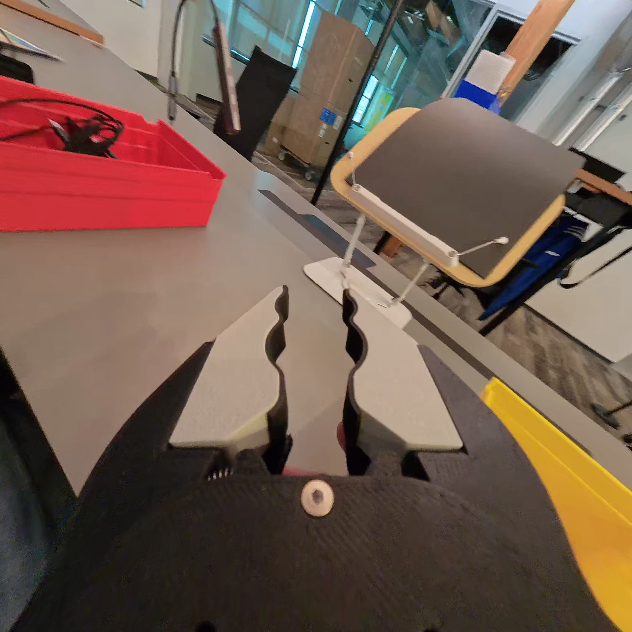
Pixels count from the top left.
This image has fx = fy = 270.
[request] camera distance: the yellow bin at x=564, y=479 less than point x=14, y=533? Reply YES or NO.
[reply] NO
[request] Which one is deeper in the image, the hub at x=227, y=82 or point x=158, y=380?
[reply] hub at x=227, y=82
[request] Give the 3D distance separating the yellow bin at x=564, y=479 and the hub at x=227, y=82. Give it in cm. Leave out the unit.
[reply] 61.2
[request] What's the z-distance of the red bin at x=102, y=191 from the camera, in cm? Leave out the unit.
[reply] 33.7
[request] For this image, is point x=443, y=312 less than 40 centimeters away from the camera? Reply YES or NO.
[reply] NO
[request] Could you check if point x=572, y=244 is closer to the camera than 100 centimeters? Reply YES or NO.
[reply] NO
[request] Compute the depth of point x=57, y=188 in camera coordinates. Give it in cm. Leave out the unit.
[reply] 30.3
